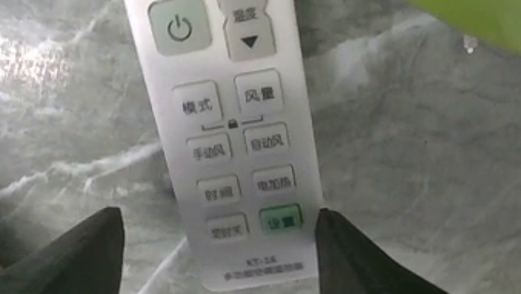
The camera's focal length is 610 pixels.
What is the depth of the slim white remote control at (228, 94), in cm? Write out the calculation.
True size ≈ 3.3 cm
Edges: (154, 110), (305, 79)
Apparent size = √((305 − 154)² + (110 − 79)²) = 154 px
Distance from the camera = focal length × true size / apparent size = 610 × 3.3 / 154 = 13.1 cm
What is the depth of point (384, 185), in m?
0.168
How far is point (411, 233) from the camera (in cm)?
17.5
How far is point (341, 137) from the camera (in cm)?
16.1
